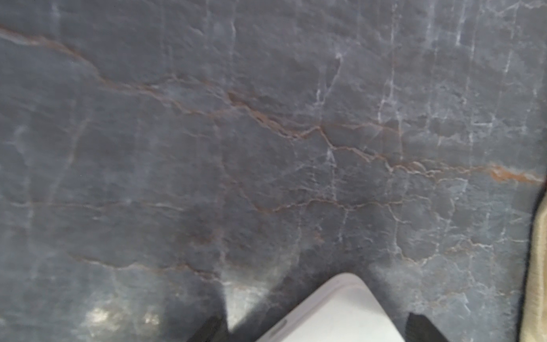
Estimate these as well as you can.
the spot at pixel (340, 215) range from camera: 98mm
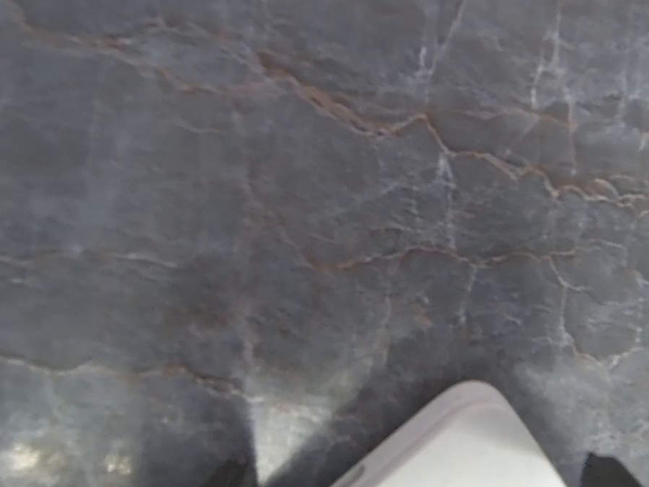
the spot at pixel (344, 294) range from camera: 96mm
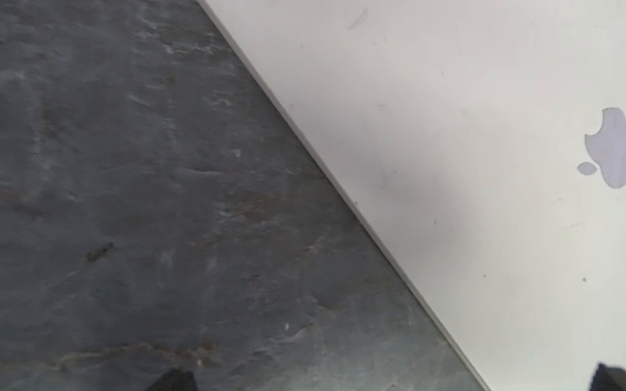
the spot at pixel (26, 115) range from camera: 121mm
